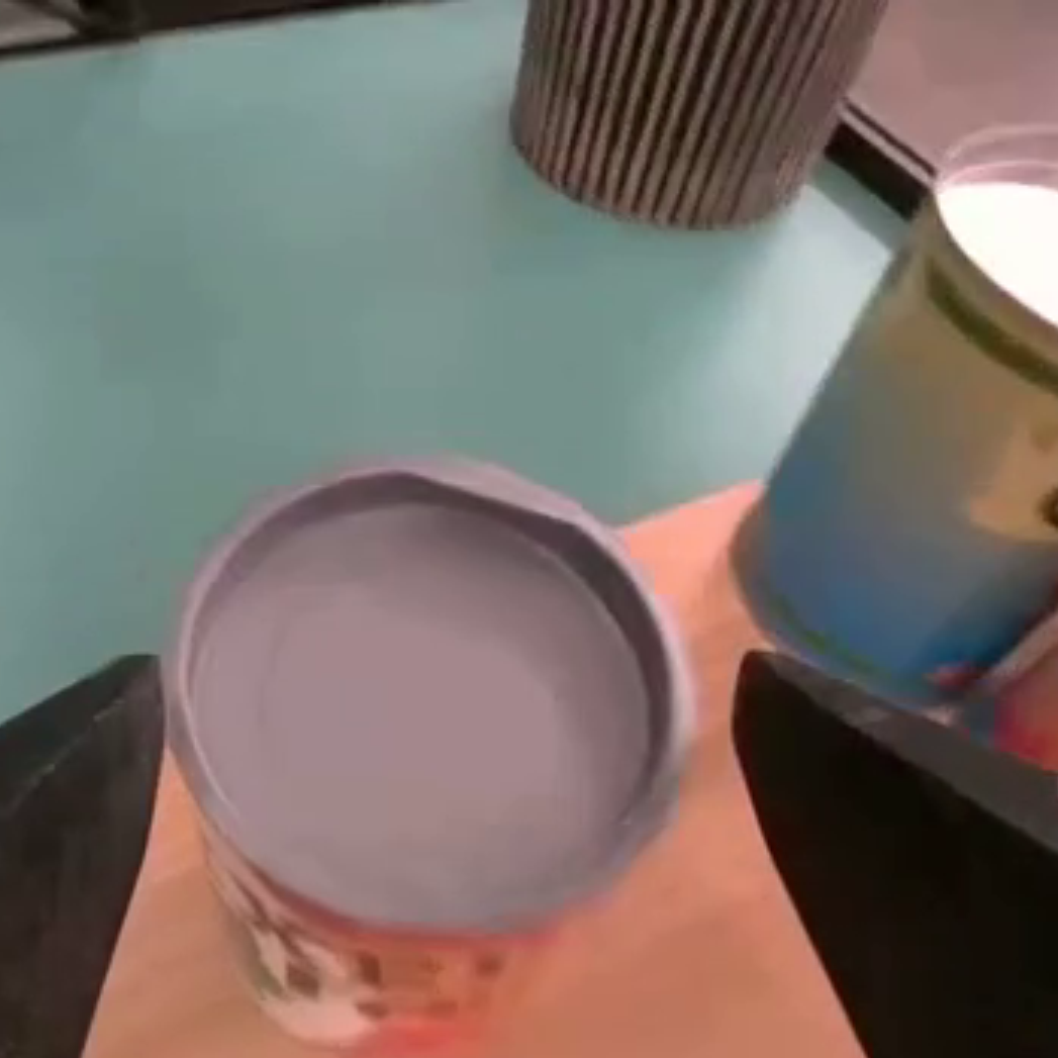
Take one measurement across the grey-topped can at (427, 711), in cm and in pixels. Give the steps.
Actual span ≈ 5.9 cm
Edges: (348, 472), (509, 956)
Span in the image = sqrt((509 - 348)^2 + (956 - 472)^2) = 510 px
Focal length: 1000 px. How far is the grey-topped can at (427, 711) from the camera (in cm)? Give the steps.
Distance from the camera = focal length * actual span / span in the image = 1000 * 5.9 / 510 = 11.6 cm
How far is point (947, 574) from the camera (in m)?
0.18
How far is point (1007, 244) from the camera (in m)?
0.16
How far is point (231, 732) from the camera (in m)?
0.11
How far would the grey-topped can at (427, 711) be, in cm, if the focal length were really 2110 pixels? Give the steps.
Distance from the camera = focal length * actual span / span in the image = 2110 * 5.9 / 510 = 24.4 cm
